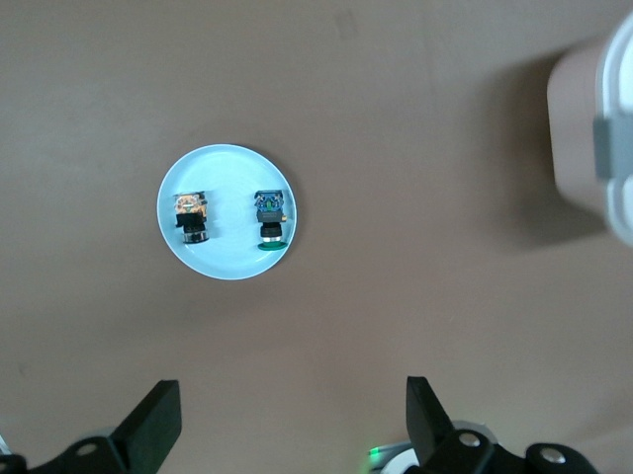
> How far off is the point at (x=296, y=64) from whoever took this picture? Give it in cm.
about 47.3 centimetres
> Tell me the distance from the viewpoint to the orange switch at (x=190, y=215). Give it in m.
about 0.498 metres
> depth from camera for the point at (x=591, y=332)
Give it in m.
about 0.590 metres
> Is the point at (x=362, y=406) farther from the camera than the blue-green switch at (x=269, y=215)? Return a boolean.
true
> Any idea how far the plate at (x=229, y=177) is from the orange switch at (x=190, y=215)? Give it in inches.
about 2.9 inches
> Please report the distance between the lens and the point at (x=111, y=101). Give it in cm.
about 48.1 centimetres
